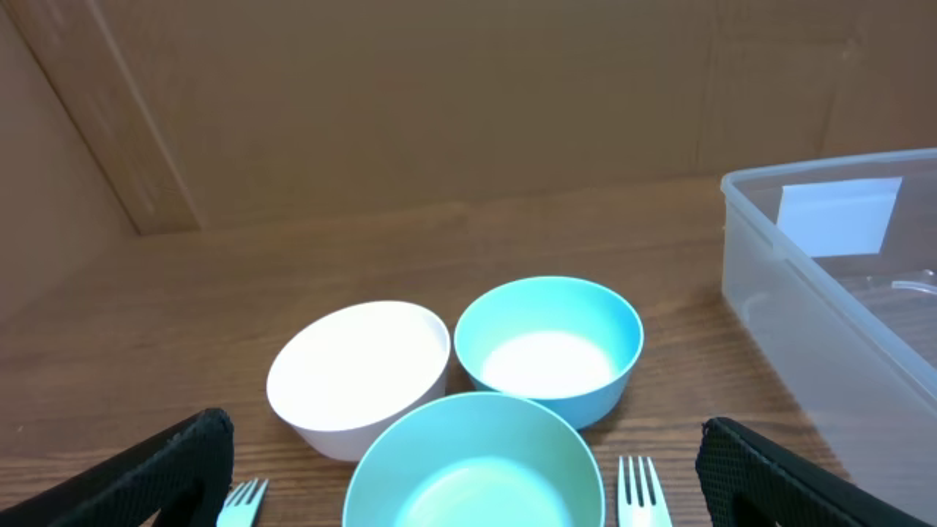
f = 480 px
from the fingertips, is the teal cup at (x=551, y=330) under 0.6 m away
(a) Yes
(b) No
(a) Yes
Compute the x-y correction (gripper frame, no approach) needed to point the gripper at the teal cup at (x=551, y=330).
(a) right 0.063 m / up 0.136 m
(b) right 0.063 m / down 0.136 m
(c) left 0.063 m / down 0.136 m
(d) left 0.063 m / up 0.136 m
(b) right 0.063 m / down 0.136 m
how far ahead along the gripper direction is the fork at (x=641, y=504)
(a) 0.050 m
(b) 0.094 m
(b) 0.094 m
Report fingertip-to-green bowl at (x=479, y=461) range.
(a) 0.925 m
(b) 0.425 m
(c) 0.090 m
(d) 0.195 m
(d) 0.195 m
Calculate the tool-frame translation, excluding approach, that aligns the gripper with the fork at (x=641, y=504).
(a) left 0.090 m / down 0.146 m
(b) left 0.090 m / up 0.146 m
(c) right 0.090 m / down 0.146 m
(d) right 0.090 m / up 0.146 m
(c) right 0.090 m / down 0.146 m
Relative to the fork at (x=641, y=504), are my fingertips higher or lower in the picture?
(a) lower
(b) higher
(b) higher
